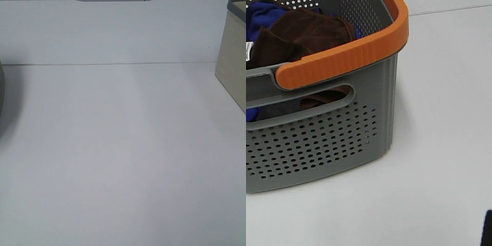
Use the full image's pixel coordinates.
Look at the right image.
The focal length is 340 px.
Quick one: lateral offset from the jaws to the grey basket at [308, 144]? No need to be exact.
left: 4 cm
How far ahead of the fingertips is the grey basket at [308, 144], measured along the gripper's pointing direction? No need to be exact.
26 cm
